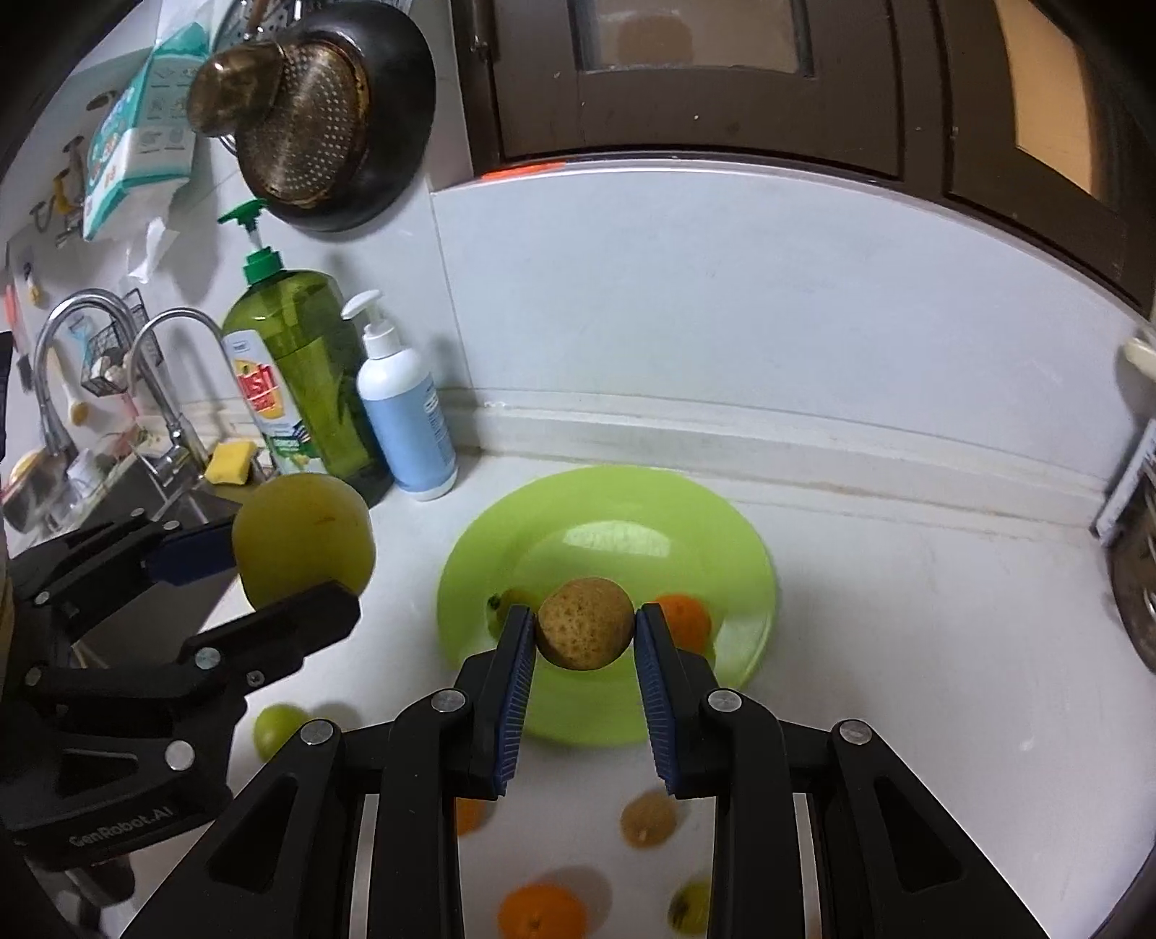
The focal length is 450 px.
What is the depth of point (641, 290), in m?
0.300
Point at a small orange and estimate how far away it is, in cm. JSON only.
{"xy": [688, 620], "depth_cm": 23.2}
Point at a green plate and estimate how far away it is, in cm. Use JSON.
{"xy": [656, 533], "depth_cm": 32.5}
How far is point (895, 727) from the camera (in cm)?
19.5
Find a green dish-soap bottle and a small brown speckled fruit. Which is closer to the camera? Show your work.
Green dish-soap bottle: at (290, 347), depth: about 26.9 cm
Small brown speckled fruit: at (587, 617), depth: about 11.1 cm
Compare the depths: 11.1 < 26.9
Closer: small brown speckled fruit
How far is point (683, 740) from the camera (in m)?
0.071
